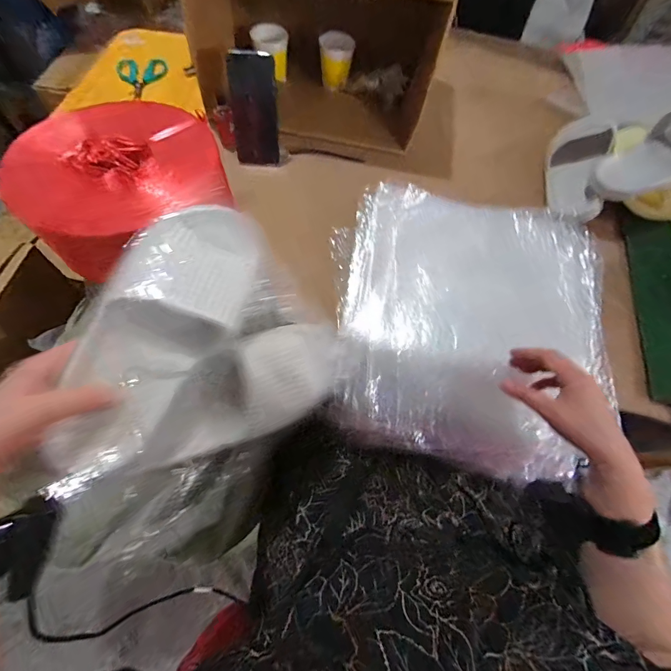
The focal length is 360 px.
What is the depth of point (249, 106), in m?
0.605
